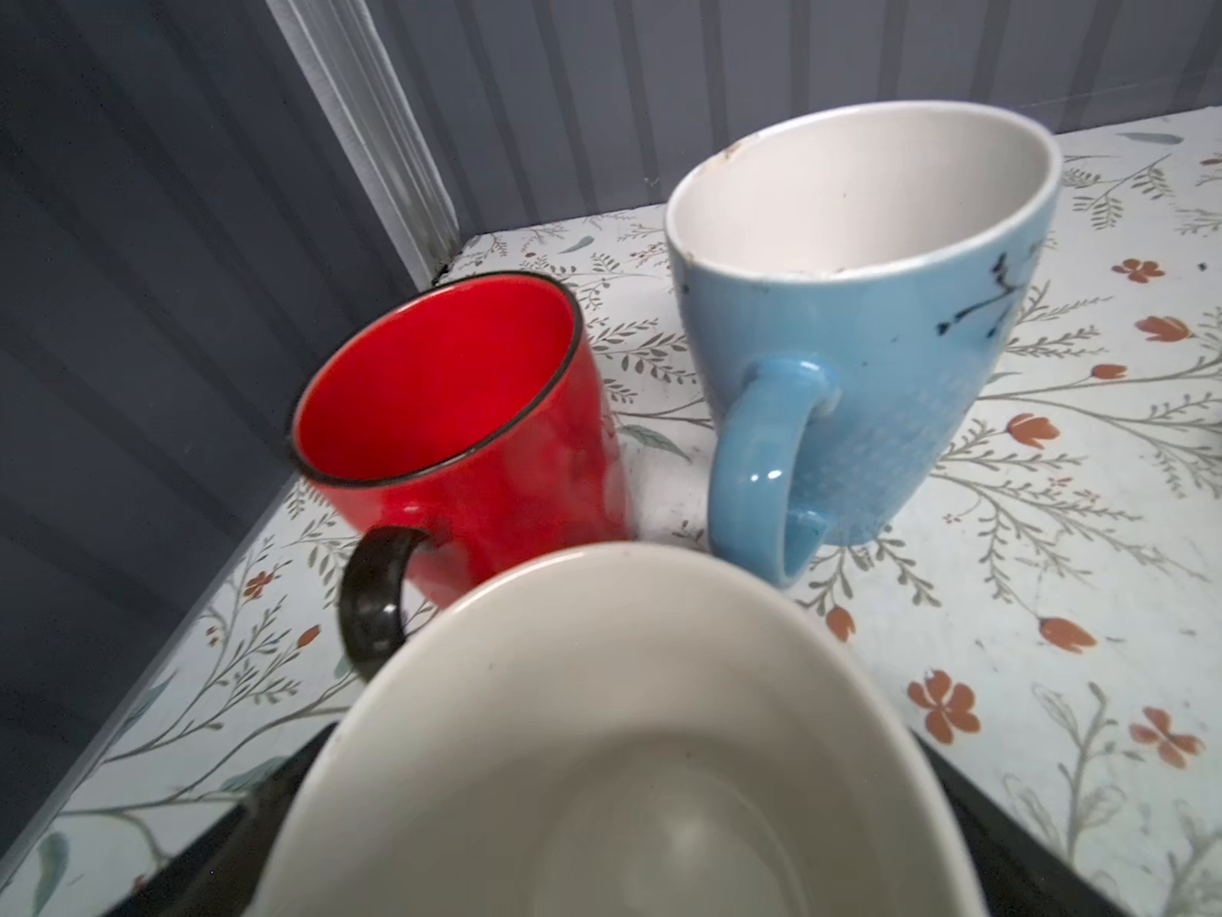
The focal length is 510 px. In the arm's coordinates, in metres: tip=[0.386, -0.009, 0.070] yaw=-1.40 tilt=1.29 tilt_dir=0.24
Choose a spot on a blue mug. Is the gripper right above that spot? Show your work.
Blue mug: pixel (870, 357)
Spot straight below the gripper: (665, 830)
Offset right in the picture ≈ 0.061 m
Offset up in the picture ≈ 0.054 m
Picture right, in the arm's axes = (cos(yaw), sin(yaw)) = (cos(-1.40), sin(-1.40)) = (0.170, -0.985)
Picture up, in the arm's axes = (-sin(yaw), cos(yaw)) = (0.985, 0.170)
Move = offset right · picture right + offset up · picture up = 0.061 · (0.170, -0.985) + 0.054 · (0.985, 0.170) = (0.064, -0.051) m
Target = tip + move = (0.386, -0.009) + (0.064, -0.051) = (0.450, -0.060) m
Length of the move = √(0.064² + (-0.051)²) = 0.082 m
Lined up (within 0.02 m)? 0.082 ≥ 0.02, so no
